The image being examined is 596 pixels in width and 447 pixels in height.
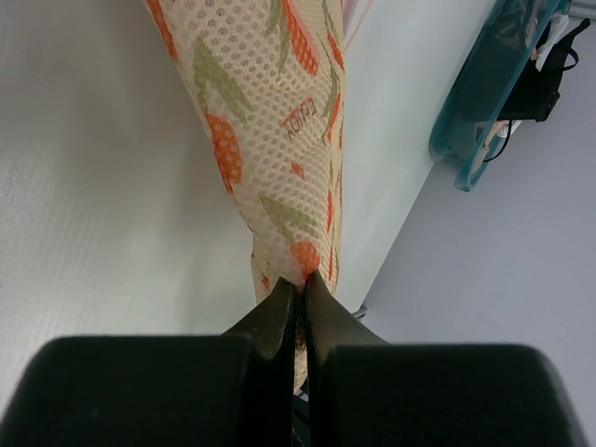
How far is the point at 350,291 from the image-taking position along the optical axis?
2.176ft

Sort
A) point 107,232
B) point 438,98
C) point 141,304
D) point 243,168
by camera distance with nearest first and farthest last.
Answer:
point 243,168 → point 107,232 → point 141,304 → point 438,98

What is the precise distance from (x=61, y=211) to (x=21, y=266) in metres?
0.03

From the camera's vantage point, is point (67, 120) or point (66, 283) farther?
point (66, 283)

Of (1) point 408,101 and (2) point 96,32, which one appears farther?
(1) point 408,101

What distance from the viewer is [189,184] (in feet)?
0.72

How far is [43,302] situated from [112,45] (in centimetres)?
12.6

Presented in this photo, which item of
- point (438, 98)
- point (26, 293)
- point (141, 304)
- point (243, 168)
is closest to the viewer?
point (243, 168)

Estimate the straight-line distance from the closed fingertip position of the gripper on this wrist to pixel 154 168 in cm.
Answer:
10.3

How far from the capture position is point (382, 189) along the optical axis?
53.8cm

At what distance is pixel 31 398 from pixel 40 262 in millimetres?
167

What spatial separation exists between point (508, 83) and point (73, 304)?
0.59 m

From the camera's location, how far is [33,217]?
156mm

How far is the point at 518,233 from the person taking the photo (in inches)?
28.15

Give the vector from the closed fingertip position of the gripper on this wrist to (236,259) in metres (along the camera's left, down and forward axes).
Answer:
(0.054, 0.009, 0.152)

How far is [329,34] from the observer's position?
15.5cm

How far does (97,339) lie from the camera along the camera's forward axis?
0.04 meters

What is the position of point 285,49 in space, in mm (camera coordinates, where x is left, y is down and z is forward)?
(6, -58, 120)

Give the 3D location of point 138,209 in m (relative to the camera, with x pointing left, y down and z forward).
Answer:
(0.090, -0.008, 0.199)

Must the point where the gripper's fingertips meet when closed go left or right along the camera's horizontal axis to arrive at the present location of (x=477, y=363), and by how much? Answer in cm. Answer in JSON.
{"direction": "right", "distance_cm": 1.8}

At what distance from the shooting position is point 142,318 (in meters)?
0.24

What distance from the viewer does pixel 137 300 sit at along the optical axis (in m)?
0.23

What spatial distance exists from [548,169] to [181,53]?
0.78 meters

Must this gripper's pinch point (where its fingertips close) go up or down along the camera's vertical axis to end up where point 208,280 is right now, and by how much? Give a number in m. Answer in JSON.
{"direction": "down", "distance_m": 0.024}

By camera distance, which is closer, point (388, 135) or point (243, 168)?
point (243, 168)

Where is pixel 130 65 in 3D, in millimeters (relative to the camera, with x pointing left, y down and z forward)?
(76, -71, 160)

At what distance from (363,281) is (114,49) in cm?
62.2
